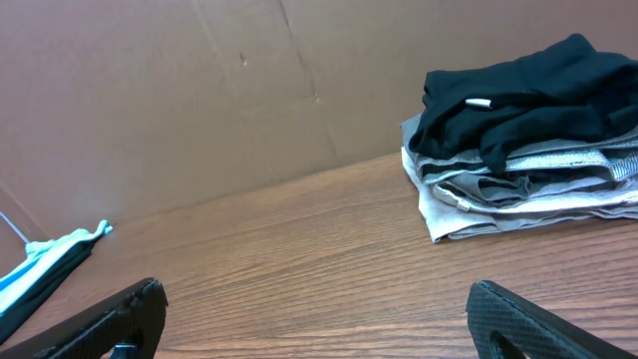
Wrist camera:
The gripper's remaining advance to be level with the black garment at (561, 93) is 23 cm.
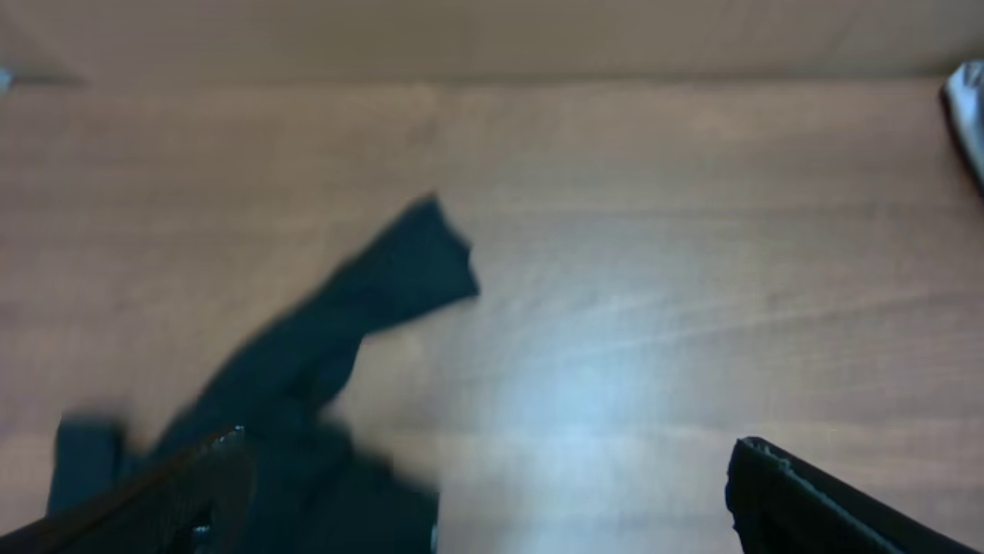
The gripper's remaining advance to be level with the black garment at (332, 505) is 21 cm.
